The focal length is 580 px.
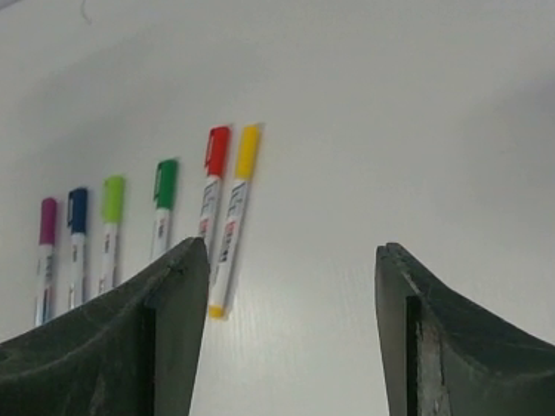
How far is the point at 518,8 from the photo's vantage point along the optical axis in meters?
0.375

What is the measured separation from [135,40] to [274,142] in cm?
18.9

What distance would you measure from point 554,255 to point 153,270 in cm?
27.5

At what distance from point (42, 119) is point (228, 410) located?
328mm

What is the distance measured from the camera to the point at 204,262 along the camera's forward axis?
5.86 inches

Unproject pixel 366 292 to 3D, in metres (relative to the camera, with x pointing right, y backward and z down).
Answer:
(0.056, -0.369, 0.053)

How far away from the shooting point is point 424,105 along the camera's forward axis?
15.22 inches

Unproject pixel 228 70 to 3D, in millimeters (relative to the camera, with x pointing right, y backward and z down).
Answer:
(-39, -470, -111)

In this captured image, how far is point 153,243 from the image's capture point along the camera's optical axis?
0.446 meters

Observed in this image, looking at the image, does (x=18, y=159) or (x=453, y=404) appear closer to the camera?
(x=453, y=404)

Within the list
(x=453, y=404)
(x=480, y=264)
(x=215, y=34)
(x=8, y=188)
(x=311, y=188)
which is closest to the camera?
(x=453, y=404)

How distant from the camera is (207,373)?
40.1 cm

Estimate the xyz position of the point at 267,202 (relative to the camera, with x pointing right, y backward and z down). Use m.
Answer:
(-0.007, -0.419, -0.005)

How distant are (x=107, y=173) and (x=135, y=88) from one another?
0.079m

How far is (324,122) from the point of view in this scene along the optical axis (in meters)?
0.417

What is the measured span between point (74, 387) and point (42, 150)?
50.9 centimetres

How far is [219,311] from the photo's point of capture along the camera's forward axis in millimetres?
408

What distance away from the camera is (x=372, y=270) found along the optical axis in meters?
0.371

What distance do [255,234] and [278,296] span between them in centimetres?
4.9

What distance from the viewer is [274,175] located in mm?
422

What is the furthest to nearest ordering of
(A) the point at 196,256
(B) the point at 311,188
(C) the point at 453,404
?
(B) the point at 311,188, (A) the point at 196,256, (C) the point at 453,404

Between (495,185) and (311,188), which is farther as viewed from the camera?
(311,188)

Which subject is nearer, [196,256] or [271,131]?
[196,256]
